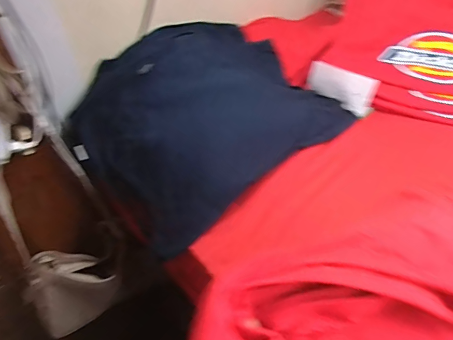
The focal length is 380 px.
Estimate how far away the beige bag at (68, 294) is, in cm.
81.1
